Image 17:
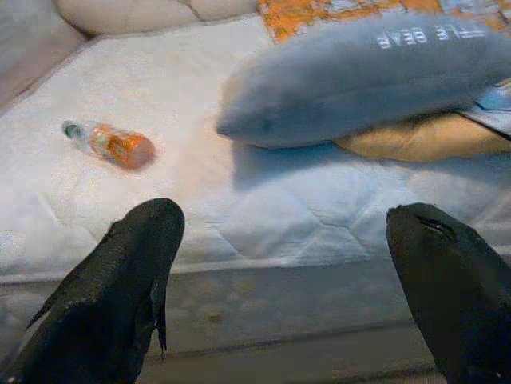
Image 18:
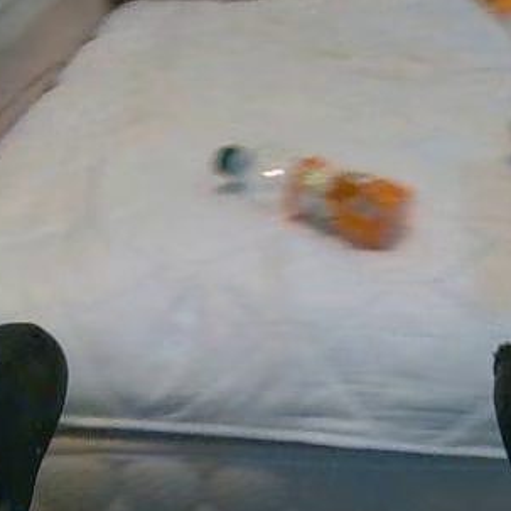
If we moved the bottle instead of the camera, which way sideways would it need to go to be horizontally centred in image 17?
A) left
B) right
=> B
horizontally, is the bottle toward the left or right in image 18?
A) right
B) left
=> A
